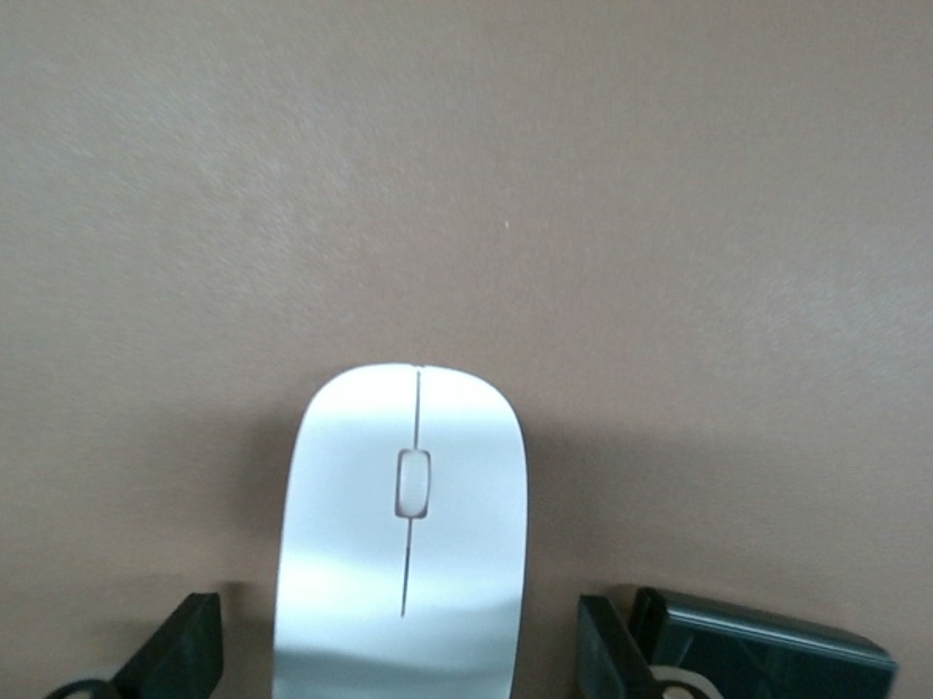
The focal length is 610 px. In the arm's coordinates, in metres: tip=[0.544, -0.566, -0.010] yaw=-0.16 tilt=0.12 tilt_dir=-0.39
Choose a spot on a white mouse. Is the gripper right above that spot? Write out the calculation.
White mouse: at (401, 546)
Spot straight below the gripper: (400, 609)
Offset right in the picture ≈ 0.000 m
Offset up in the picture ≈ 0.024 m
Picture right, in the arm's axes = (cos(yaw), sin(yaw)) = (cos(-0.16), sin(-0.16)) = (0.987, -0.159)
Picture up, in the arm's axes = (-sin(yaw), cos(yaw)) = (0.159, 0.987)
Move = offset right · picture right + offset up · picture up = 0.000 · (0.987, -0.159) + 0.024 · (0.159, 0.987) = (0.004, 0.024) m
Goal = tip + move = (0.544, -0.566) + (0.004, 0.024) = (0.548, -0.542) m
Distance to move = √(0.004² + 0.024²) = 0.024 m
Lined up (within 0.02 m)? 0.024 ≥ 0.02, so no
